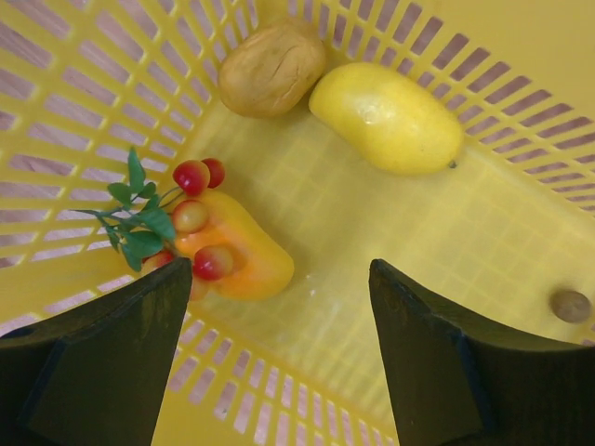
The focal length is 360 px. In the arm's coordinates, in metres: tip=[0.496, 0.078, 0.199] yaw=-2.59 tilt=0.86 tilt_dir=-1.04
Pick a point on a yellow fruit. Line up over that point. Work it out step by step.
Yellow fruit: pixel (400, 127)
Spot straight below the gripper: (281, 244)
Offset right in the picture ≈ 0.089 m
Offset up in the picture ≈ 0.090 m
Picture right, in the arm's axes = (cos(yaw), sin(yaw)) = (cos(-2.59), sin(-2.59)) = (-0.852, -0.524)
Picture up, in the arm's axes = (-sin(yaw), cos(yaw)) = (0.524, -0.852)
Move = offset right × picture right + offset up × picture up = 0.089 × (-0.852, -0.524) + 0.090 × (0.524, -0.852) = (-0.029, -0.123) m
New position = tip + move = (0.496, 0.078) + (-0.029, -0.123) = (0.467, -0.045) m
Distance to move = √((-0.029)² + (-0.123)²) = 0.126 m
Already lined up (within 0.02 m)? 0.126 ≥ 0.02, so no
